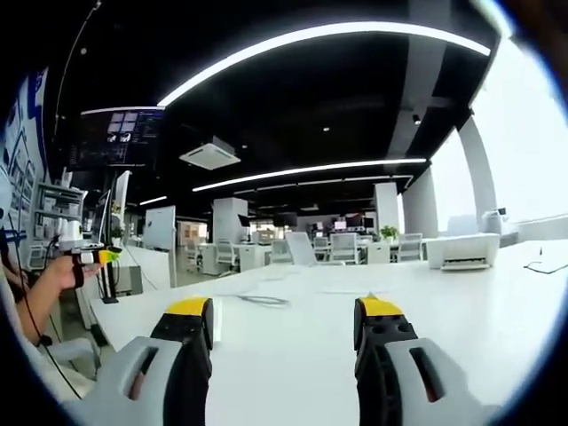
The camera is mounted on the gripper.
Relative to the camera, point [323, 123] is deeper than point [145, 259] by 1.33 m.
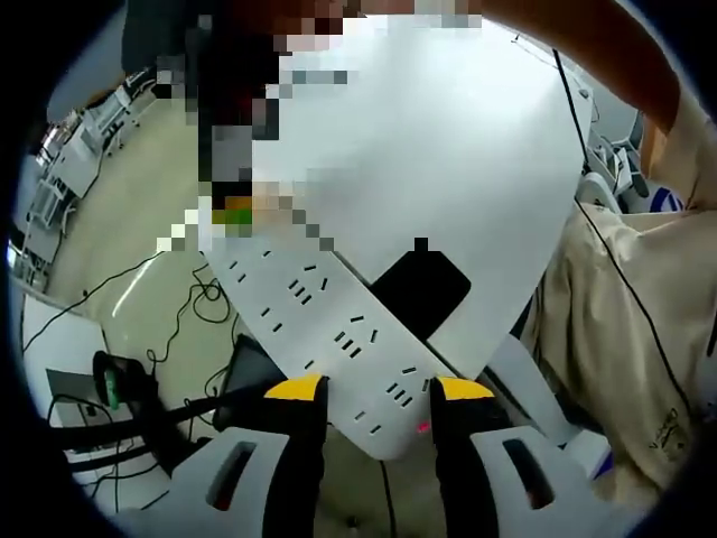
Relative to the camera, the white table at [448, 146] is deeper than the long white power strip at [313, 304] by 0.07 m.
